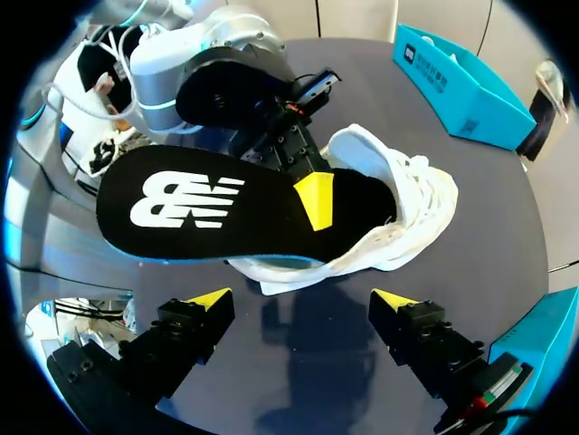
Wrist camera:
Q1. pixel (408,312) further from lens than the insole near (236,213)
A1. No.

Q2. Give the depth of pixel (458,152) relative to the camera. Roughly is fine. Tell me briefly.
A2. About 26 cm from the camera.

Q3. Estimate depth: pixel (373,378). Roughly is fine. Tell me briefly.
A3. 17 cm or so.

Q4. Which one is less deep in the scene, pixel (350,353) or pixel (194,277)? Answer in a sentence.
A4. It looks like pixel (350,353) is nearer.

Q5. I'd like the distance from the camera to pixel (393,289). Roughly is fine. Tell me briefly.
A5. 21 cm, roughly.

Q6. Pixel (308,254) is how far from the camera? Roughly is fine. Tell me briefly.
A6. Around 12 cm.

